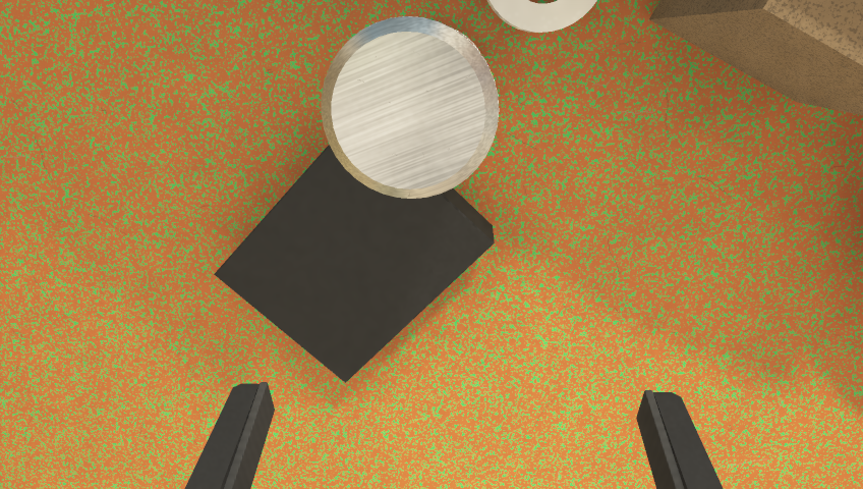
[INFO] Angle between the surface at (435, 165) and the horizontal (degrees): 0 degrees
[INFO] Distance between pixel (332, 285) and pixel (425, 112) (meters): 0.155m
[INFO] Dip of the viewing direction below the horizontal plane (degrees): 70 degrees
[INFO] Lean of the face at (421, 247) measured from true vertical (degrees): 90 degrees
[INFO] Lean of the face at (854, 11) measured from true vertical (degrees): 90 degrees
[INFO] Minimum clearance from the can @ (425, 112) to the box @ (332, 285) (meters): 0.006m
